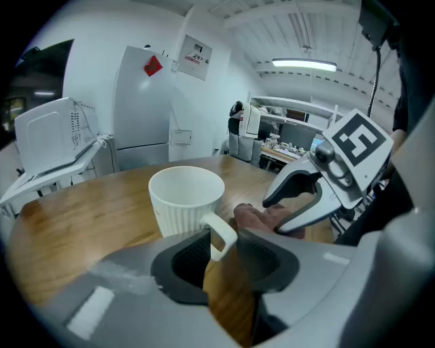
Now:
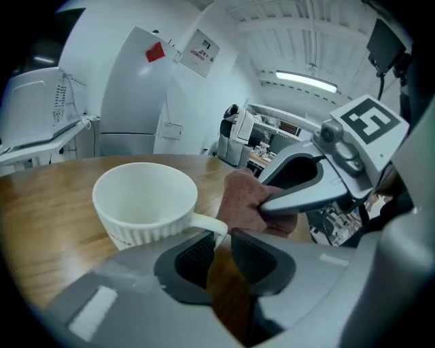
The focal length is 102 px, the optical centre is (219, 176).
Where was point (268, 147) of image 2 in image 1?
[278, 137]
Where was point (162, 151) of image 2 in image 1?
[176, 158]
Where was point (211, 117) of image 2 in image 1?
[217, 117]
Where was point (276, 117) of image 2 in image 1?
[282, 106]
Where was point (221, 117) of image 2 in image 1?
[227, 117]
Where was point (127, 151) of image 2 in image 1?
[144, 163]
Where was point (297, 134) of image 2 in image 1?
[306, 120]
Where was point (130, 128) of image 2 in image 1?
[144, 140]
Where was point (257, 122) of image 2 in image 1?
[264, 113]
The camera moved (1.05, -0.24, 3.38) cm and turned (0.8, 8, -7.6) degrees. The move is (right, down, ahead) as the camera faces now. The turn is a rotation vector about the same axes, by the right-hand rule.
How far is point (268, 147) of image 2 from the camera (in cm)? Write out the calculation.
Same point in image 1: (278, 137)
Lens distortion: too large to triangulate
Depth ≈ 183.2 cm
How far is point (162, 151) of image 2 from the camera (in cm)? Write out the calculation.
Same point in image 1: (176, 158)
Lens distortion: too large to triangulate
Depth ≈ 133.6 cm
